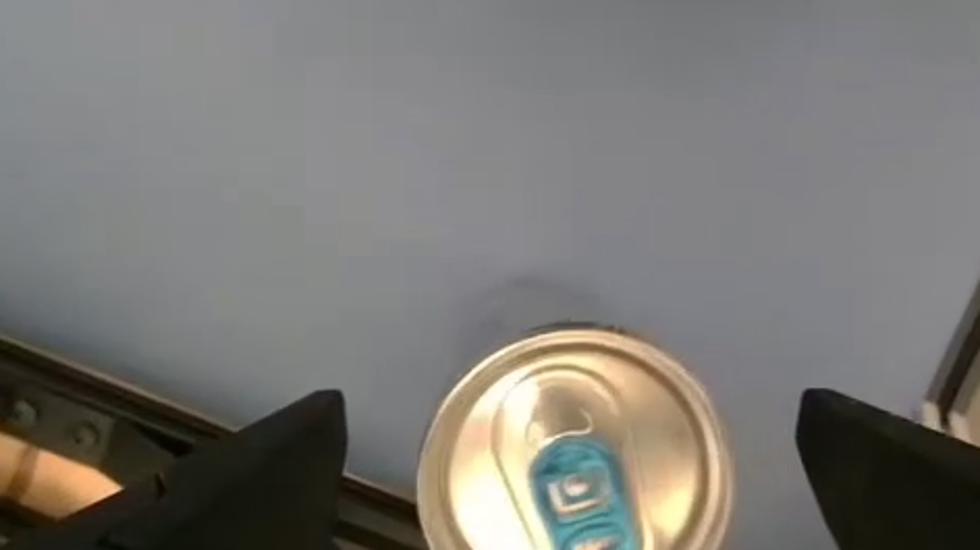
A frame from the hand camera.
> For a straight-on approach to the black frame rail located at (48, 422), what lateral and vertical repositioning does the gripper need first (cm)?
left: 16.2, down: 5.6
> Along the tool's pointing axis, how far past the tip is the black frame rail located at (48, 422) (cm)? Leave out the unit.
9.5
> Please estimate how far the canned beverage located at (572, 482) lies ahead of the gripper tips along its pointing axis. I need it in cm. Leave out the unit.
1.5
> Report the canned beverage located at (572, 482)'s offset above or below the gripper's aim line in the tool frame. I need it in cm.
down: 2.2
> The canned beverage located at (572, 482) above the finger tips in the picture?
no
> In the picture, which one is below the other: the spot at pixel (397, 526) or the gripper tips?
the spot at pixel (397, 526)
